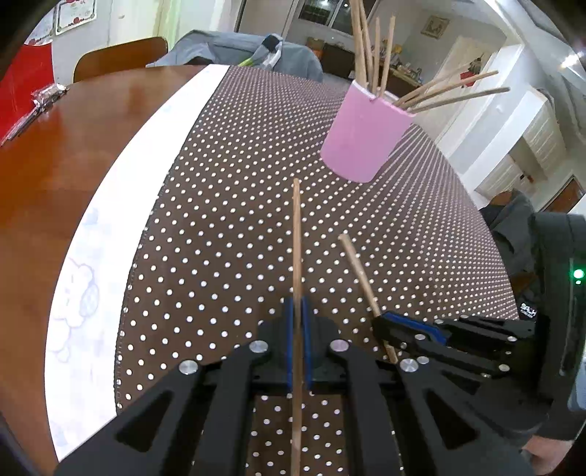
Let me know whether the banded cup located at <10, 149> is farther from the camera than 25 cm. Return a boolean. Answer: Not in this picture
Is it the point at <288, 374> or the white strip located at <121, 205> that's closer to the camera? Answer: The point at <288, 374>
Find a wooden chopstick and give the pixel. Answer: <296, 241>
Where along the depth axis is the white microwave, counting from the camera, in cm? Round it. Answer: No white microwave in this image
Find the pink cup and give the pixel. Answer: <364, 135>
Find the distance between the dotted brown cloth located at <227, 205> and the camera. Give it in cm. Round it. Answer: 18 cm
